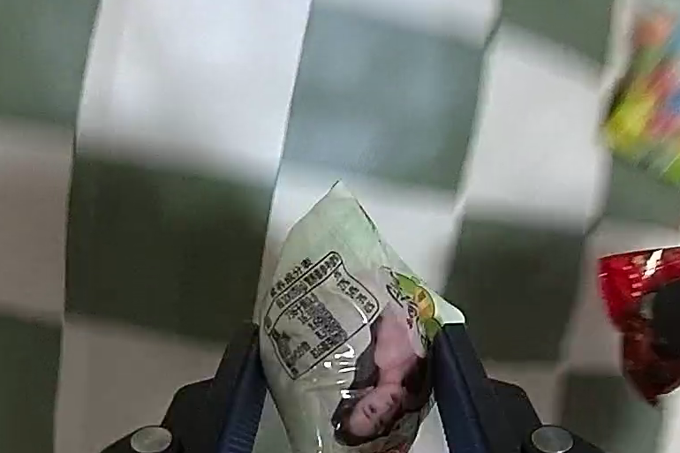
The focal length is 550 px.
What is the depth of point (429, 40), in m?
0.225
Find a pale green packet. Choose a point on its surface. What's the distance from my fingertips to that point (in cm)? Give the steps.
Where the fingertips would meet: pixel (345, 339), depth ≈ 13.1 cm
Pale green packet: pixel (350, 327), depth ≈ 10.5 cm
Forward = object depth - fingertip depth = 10.5 - 13.1 = -2.6 cm
Right of the fingertips ≈ 0.1 cm
Down from the fingertips ≈ -0.9 cm
Straight-line distance = √(forward² + right² + down²) = √((-2.6)² + 0.1² + (-0.9)²) = 2.8 cm
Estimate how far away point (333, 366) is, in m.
0.101
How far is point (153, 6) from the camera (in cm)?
19.6
